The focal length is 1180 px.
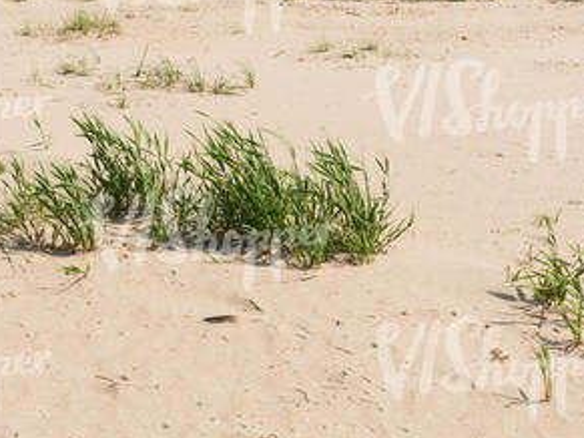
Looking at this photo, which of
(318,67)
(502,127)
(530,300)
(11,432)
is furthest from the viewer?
(318,67)

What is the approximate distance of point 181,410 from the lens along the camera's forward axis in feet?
13.0

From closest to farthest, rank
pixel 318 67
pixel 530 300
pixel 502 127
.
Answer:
1. pixel 530 300
2. pixel 502 127
3. pixel 318 67

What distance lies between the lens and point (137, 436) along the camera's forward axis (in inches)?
150

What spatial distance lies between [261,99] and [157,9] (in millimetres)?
4038

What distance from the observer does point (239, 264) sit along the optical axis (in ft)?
16.9

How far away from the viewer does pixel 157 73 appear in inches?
324

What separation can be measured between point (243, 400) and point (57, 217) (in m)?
1.59

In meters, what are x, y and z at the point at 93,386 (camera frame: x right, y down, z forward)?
(-0.69, 0.59, 4.10)

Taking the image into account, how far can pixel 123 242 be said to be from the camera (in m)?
5.32

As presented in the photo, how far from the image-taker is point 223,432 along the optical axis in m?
3.86

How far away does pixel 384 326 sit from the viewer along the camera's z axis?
15.1 ft

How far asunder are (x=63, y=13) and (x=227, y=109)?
440cm

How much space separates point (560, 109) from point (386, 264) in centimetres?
293

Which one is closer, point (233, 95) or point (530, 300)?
point (530, 300)

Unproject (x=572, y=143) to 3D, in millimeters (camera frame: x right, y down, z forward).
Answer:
(1590, -429, 6972)

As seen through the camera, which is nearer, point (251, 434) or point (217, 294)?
point (251, 434)

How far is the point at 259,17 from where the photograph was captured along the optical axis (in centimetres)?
1110

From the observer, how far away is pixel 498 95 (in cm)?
799

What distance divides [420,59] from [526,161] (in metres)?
2.62

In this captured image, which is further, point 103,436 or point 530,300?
point 530,300

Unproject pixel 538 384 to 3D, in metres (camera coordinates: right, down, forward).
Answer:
(0.85, 0.57, 4.21)

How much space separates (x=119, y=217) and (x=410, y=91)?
3.09 meters
